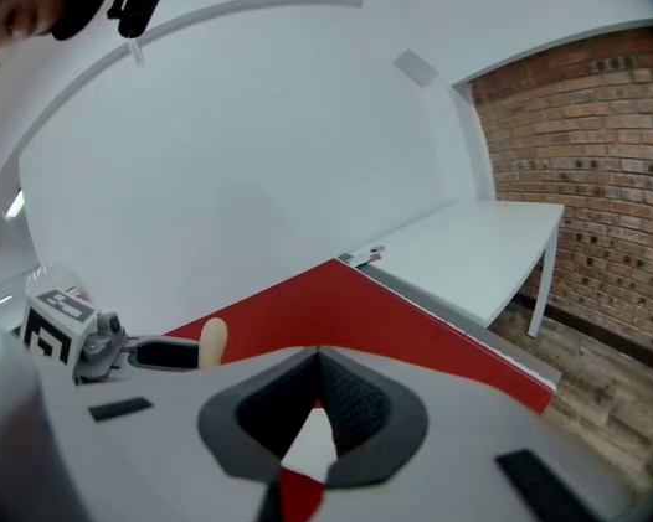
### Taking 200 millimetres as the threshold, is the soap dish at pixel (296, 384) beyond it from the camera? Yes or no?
Can't see any soap dish

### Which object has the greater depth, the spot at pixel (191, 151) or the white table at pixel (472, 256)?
The spot at pixel (191, 151)

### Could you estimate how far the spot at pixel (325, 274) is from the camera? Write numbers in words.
Seven hundred sixty-five millimetres

